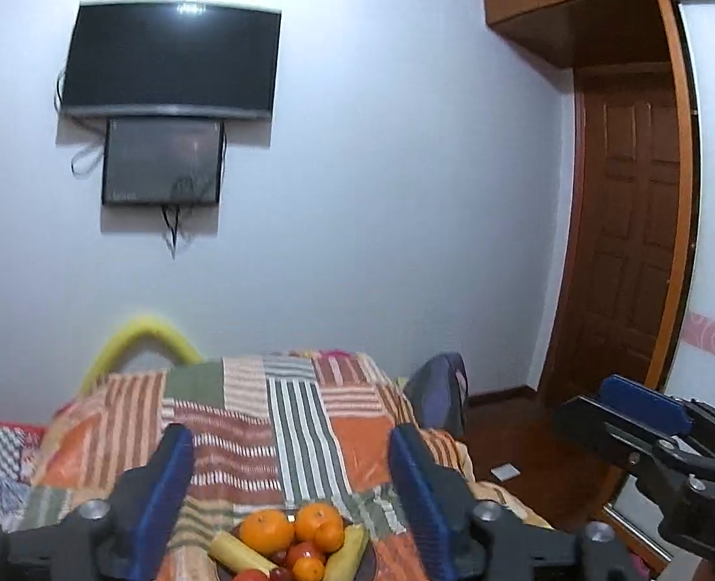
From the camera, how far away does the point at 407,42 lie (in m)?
1.50

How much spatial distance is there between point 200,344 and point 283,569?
1167 millimetres

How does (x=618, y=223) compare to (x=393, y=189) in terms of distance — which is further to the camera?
(x=618, y=223)

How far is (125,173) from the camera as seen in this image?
1.08 m

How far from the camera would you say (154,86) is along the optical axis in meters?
1.06

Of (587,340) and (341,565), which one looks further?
(587,340)

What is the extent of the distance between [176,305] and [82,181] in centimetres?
56.4

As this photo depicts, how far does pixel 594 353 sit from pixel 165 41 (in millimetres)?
2394

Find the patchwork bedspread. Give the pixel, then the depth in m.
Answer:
[292,417], 0.687 m

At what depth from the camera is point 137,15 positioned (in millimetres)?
968

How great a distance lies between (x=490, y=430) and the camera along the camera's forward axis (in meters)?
1.94

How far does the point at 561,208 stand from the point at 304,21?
1.69 metres

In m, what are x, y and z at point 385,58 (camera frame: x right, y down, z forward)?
(0.149, -0.963, 1.478)

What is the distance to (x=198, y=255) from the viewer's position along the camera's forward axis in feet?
4.34

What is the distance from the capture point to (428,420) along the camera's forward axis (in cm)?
159.5

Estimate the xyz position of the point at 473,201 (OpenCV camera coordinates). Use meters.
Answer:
(0.555, -0.422, 1.822)

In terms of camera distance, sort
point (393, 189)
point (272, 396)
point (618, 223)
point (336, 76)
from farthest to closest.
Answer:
1. point (618, 223)
2. point (393, 189)
3. point (336, 76)
4. point (272, 396)

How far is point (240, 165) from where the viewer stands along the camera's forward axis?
1.32m
